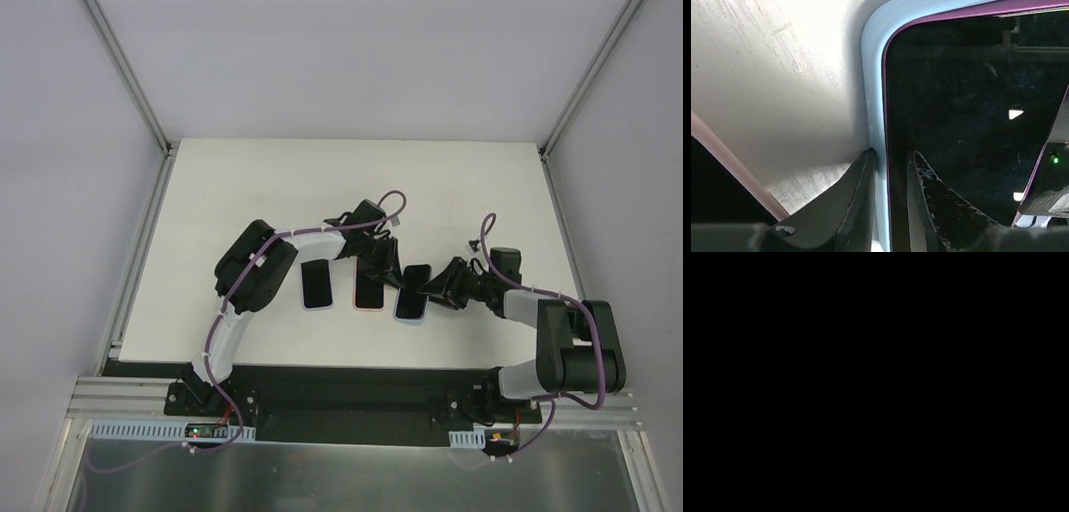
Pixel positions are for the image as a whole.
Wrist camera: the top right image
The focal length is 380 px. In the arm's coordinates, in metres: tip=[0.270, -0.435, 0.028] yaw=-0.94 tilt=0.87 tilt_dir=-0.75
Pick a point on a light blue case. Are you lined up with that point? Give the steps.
Light blue case: at (874, 61)
Spot straight below the gripper: (891, 158)
Gap right in the picture ≈ -0.005 m
Gap up in the picture ≈ 0.049 m
Picture right, in the arm's axes = (cos(yaw), sin(yaw)) = (cos(-0.94), sin(-0.94)) = (0.590, -0.808)
Picture up, in the arm's axes = (-sin(yaw), cos(yaw)) = (0.808, 0.590)
Move = gap right × picture right + gap up × picture up = -0.005 × (0.590, -0.808) + 0.049 × (0.808, 0.590) = (0.037, 0.033) m
Target = tip + move = (0.270, -0.435) + (0.037, 0.033) = (0.307, -0.402) m
Length of the move = √(0.037² + 0.033²) = 0.050 m
Lined up (within 0.02 m)? 0.050 ≥ 0.02, so no
